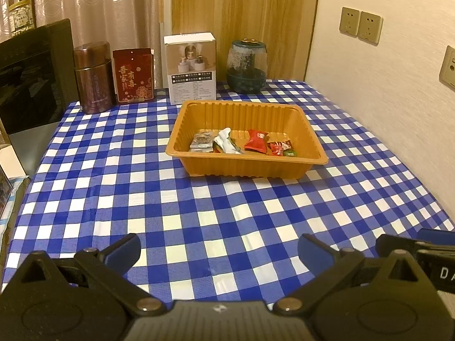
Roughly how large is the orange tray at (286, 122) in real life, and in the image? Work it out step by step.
Real size ≈ 27.4 cm
Opposite edges: (169, 137), (319, 141)
Apparent size = sqrt((319 - 169)^2 + (141 - 137)^2) = 150 px
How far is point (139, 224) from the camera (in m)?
0.35
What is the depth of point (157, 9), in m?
1.17
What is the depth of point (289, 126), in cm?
53.4
